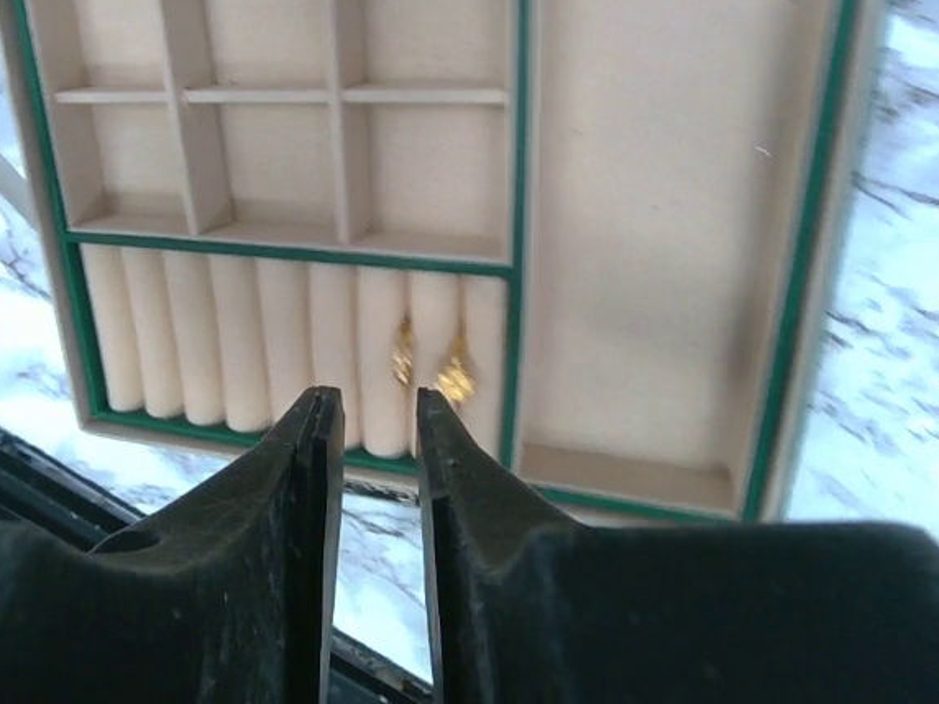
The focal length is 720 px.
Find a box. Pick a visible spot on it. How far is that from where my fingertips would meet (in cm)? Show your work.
Where the fingertips would meet: at (377, 405), depth ≈ 14.9 cm
Box: at (444, 150), depth ≈ 19.5 cm
Ahead = object depth - fingertip depth = 19.5 - 14.9 = 4.6 cm
Right of the fingertips ≈ 1.6 cm
Down from the fingertips ≈ -6.4 cm
Distance = √(ahead² + right² + down²) = √(4.6² + 1.6² + (-6.4)²) = 8.0 cm
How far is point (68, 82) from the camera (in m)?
0.218
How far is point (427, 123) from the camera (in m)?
0.194
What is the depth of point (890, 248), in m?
0.206
